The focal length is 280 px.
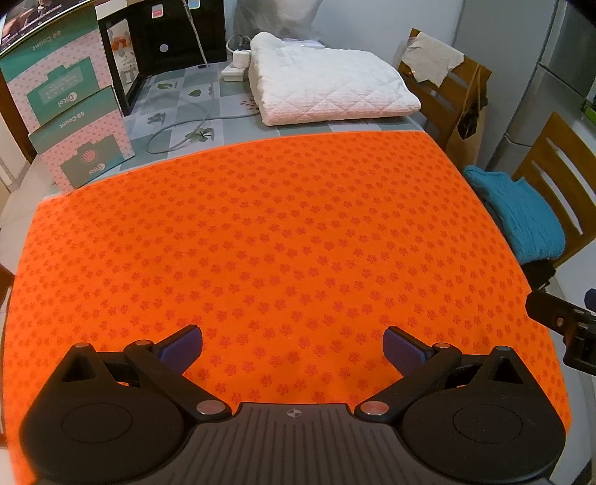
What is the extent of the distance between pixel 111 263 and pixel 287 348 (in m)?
0.250

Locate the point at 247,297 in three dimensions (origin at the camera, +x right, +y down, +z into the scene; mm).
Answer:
(-49, 38, 299)

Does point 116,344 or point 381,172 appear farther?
point 381,172

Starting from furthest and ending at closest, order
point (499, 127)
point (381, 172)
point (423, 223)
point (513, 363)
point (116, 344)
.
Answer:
point (499, 127) → point (381, 172) → point (423, 223) → point (116, 344) → point (513, 363)

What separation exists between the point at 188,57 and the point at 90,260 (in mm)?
706

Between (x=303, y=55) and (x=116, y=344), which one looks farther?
(x=303, y=55)

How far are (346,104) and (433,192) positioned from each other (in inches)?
8.49

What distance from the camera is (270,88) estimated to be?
1.361 feet

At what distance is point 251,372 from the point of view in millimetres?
258

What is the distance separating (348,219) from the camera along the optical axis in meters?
0.357

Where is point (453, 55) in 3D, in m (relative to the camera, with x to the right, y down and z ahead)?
(0.579, -0.744, 0.678)

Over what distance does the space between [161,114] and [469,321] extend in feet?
2.218

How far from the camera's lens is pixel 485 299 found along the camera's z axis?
302 millimetres

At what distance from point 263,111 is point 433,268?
1.217ft

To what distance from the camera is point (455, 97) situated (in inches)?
29.33

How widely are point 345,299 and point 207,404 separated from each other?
0.828ft

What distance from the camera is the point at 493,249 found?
34.3 centimetres

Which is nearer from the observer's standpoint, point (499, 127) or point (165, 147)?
point (165, 147)

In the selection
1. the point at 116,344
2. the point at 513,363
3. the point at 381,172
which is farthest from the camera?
the point at 381,172

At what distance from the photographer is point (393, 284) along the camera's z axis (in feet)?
1.025

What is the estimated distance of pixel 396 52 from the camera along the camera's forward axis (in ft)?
3.015

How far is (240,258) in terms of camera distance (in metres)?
0.324

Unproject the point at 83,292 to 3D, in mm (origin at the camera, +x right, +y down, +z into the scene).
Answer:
(-272, 40, 288)
